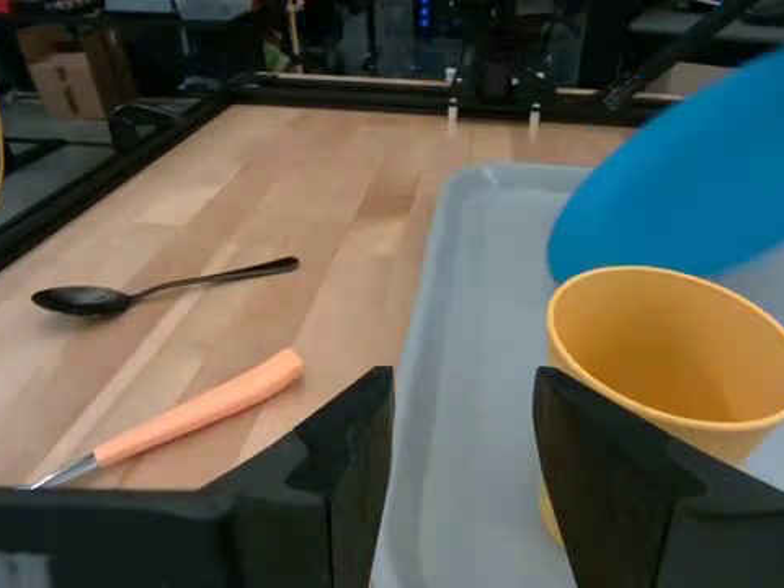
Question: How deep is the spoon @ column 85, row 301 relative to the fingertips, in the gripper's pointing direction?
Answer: 21.5 cm.

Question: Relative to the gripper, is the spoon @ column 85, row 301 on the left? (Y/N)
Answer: Y.

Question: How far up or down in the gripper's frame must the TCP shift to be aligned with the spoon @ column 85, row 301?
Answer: 6.0 cm down.

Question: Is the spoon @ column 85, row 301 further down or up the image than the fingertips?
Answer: Up.

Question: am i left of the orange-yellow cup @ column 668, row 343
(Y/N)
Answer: Y.

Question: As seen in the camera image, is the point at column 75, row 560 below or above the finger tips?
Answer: Below.

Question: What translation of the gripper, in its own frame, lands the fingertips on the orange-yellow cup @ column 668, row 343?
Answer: 9.1 cm to the right; 3.3 cm down; 9.5 cm forward.

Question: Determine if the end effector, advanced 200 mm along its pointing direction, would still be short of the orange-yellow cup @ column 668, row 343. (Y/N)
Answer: N.

